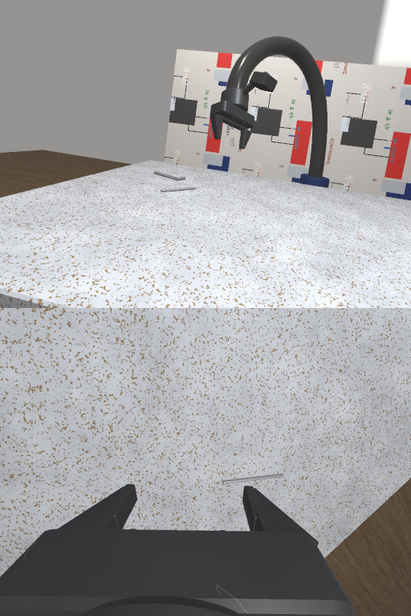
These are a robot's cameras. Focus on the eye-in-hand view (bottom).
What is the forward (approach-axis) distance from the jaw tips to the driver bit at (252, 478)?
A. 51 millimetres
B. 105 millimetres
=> B
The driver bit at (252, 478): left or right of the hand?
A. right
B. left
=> A
